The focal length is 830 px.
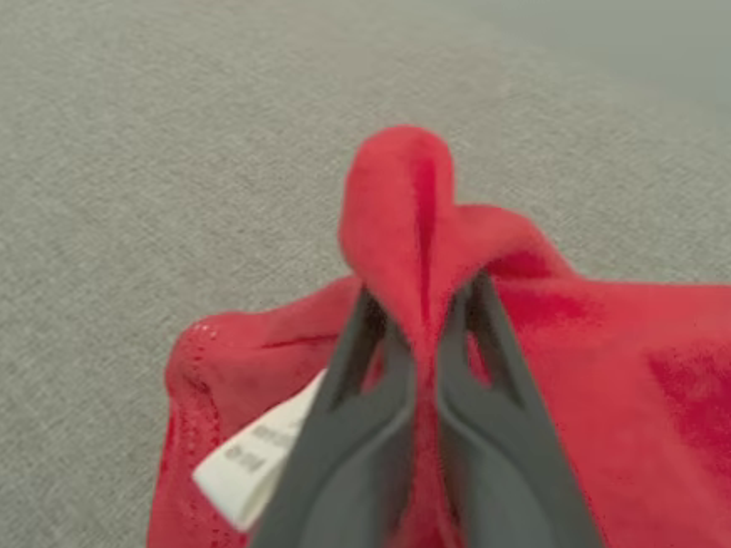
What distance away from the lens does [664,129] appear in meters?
0.36

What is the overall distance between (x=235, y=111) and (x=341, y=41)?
86 millimetres

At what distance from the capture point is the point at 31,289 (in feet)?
0.87

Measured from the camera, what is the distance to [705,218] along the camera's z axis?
0.30 m

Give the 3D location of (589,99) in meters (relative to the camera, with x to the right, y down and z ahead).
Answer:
(0.104, -0.081, 0.374)

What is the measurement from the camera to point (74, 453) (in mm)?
221

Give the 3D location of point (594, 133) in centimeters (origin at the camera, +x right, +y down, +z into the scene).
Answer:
(9.7, -6.0, 34.4)

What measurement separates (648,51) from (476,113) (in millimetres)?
411

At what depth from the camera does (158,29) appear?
15.91 inches

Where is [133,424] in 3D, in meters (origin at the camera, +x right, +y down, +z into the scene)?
(-0.062, 0.040, 0.226)

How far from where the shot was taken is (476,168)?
1.029 ft

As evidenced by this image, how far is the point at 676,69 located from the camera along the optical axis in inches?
26.73

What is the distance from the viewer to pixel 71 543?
0.20 metres

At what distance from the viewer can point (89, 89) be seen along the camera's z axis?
356 mm
